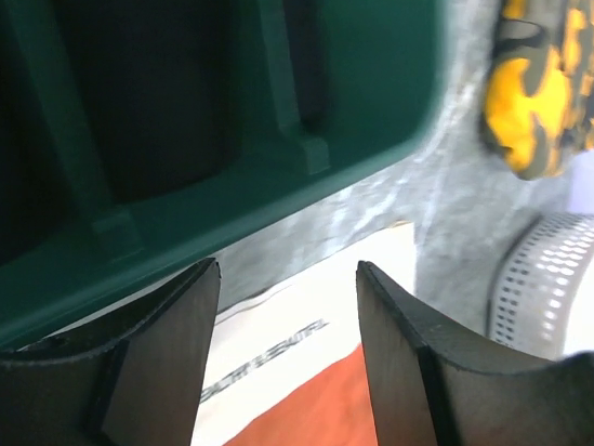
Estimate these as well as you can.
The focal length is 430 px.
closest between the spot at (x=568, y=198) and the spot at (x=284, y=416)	The spot at (x=284, y=416)
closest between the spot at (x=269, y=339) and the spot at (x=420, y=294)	The spot at (x=269, y=339)
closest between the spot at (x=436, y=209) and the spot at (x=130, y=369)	The spot at (x=130, y=369)
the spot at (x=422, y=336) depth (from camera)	8.2 cm
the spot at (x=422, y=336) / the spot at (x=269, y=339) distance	17.3 cm
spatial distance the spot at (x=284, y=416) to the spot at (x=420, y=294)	15.6 cm
